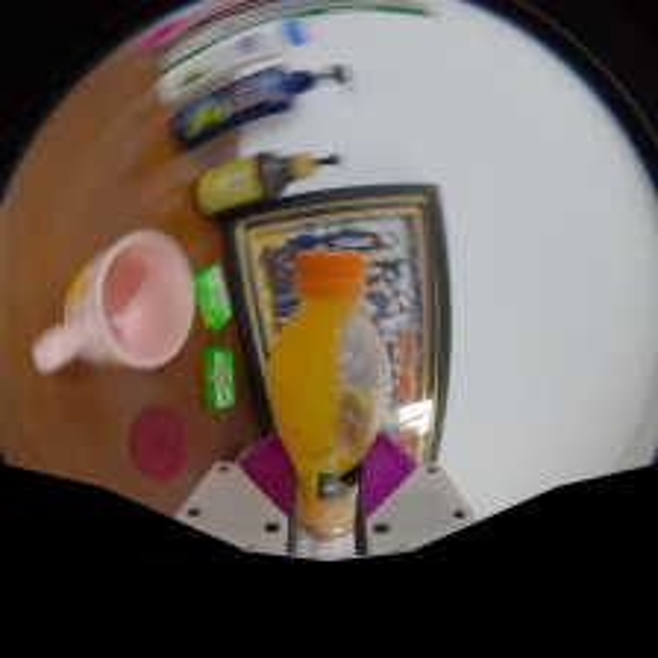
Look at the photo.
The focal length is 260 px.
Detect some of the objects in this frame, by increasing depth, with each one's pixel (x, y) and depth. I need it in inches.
- red round coaster: [157, 442]; 8.4 in
- green wrapped candy: [215, 359]; 12.6 in
- green wrapped candy: [212, 301]; 12.6 in
- framed group photo: [398, 230]; 14.9 in

